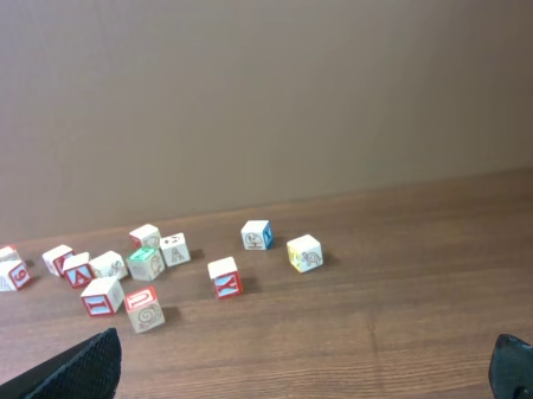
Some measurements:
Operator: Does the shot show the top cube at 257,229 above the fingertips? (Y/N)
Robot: Y
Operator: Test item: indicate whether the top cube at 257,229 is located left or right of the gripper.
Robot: left
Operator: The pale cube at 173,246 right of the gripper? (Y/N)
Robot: N
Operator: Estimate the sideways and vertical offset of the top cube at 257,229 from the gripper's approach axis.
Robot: left by 2.6 inches, down by 6.3 inches
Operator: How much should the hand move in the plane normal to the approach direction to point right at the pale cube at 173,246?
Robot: left by 6.8 inches, down by 6.9 inches
